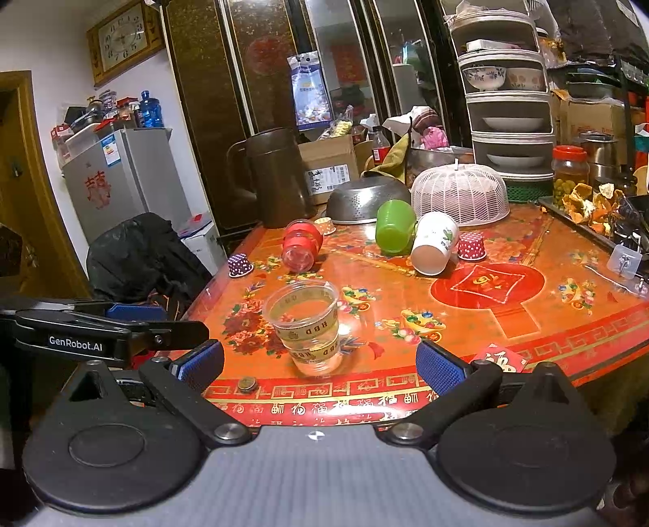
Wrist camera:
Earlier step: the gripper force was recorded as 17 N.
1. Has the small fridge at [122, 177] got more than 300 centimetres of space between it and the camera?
no
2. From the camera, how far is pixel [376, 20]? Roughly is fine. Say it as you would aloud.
one hundred two centimetres
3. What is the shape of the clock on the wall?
The wall clock is rectangular.
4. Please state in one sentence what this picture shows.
The picture shows a robotic gripper facing a patterned table that holds several cups and other household items in a cluttered room.
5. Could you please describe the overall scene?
A black gripper with blue parts extends over a red and orange floral table set with cups, a metal bowl and a dark pitcher. Behind the table are a tall dark cabinet and a stack of white shelves holding bowls. A grey refrigerator with items on top stands to the left, beneath a wall clock.
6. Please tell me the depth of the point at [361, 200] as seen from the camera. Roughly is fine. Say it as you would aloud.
seventy centimetres
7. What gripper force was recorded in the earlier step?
The recorded gripper force was 17 N.
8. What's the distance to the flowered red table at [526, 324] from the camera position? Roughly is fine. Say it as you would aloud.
twenty-eight centimetres
